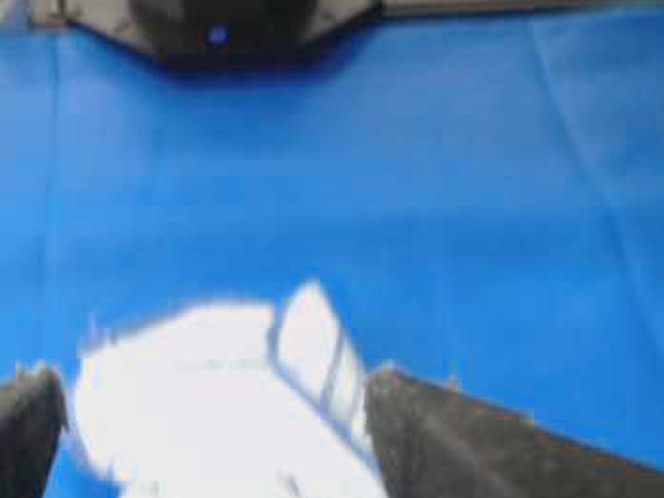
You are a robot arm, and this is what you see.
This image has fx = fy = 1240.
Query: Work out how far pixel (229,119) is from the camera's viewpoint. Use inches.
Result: 28.3 in
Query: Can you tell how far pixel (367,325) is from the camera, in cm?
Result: 57.4 cm
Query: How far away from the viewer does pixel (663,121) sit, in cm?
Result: 70.0 cm
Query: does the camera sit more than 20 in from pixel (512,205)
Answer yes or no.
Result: yes
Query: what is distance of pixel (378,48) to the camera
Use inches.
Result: 30.6 in
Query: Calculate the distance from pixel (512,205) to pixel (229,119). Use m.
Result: 0.176 m
